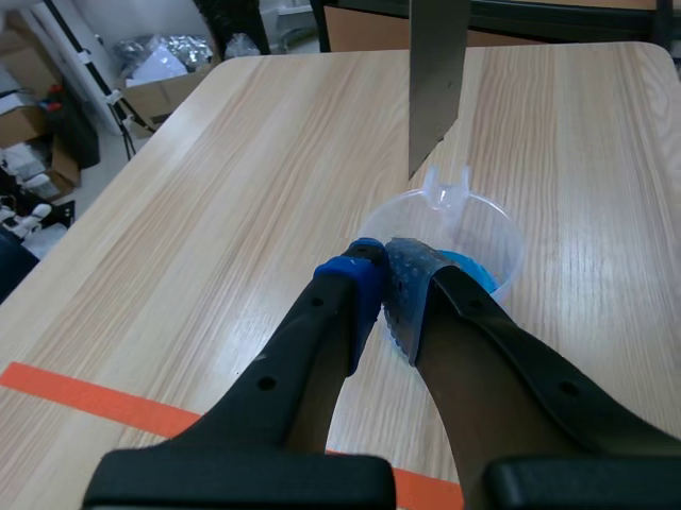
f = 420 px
Give me the direct distance from pixel (82,170) to pixel (71,458). In centimetres, please. Answer in JSON. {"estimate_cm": 211.9}
Find the depth of pixel (328,116). In centimetres, please. Answer in JSON. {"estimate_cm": 50.3}
Depth estimate for pixel (658,216), please. In centimetres, please. Answer in JSON. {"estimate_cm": 32.7}
Q: distance between pixel (625,194) and pixel (658,26) in centimetres? Answer in JSON. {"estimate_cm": 35.4}
what is distance of pixel (625,194) to the camera
In centimetres, please. Answer in JSON. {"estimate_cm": 34.7}
Which is nearer to us in this shot, pixel (658,26) or pixel (82,170)? Answer in JSON. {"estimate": "pixel (658,26)"}
Order pixel (71,458) and pixel (577,130) by distance to the camera: which is closest? Answer in JSON. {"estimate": "pixel (71,458)"}
